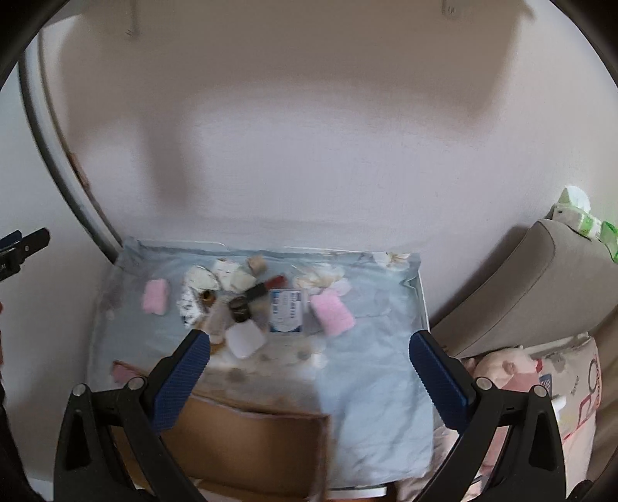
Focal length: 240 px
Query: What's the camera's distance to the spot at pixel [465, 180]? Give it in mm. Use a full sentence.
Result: In this image, the depth of the spot at pixel [465, 180] is roughly 311 mm.
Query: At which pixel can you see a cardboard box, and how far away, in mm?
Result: [247, 436], 283 mm
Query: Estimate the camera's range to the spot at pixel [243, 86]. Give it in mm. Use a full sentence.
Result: As far as I can tell, the spot at pixel [243, 86] is 228 mm from the camera.
